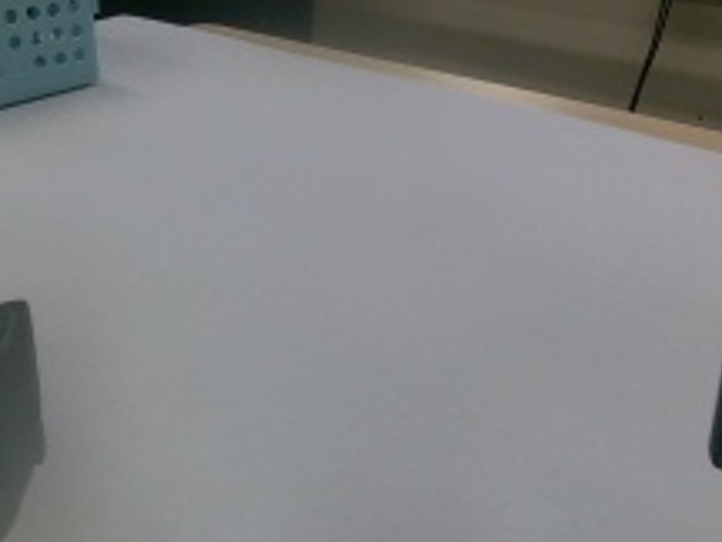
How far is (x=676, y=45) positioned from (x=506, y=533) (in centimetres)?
145.3

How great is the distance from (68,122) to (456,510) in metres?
0.350

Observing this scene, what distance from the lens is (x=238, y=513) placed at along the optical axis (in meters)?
0.187

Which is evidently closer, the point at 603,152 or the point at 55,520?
the point at 55,520

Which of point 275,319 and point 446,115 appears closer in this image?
point 275,319

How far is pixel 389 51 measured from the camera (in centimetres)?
177.0

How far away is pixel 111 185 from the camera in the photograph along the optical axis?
1.171 feet

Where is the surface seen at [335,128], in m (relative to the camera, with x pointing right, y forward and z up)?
(-0.016, 0.435, 0.085)

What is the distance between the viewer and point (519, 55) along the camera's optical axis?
1.609m

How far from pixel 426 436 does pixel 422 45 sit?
1.615 metres

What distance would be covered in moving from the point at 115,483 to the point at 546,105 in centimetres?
45.3

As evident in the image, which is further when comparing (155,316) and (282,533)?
(155,316)

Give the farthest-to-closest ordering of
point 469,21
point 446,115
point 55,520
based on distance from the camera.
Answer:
point 469,21 > point 446,115 > point 55,520

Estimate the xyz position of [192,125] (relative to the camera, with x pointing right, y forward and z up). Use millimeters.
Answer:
(-102, 431, 87)

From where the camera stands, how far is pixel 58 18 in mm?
454

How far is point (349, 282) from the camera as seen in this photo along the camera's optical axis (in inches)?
11.32

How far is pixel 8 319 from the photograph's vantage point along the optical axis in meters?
0.081

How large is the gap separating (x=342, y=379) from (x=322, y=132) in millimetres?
228

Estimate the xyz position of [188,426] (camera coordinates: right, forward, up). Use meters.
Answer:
(-0.052, 0.214, -0.046)

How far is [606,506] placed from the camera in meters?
0.195

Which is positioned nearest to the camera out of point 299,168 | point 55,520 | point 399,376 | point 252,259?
point 55,520

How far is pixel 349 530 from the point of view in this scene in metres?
0.185

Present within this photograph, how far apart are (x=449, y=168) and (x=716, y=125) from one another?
126.8 centimetres
